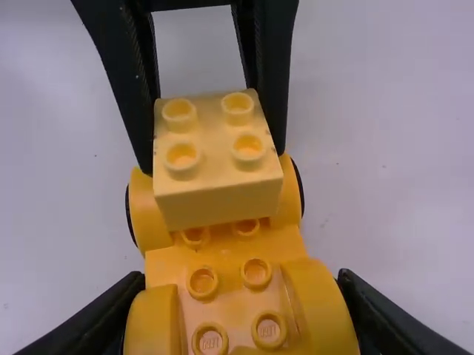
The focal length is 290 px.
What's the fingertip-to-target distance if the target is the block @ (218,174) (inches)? 1.7 inches
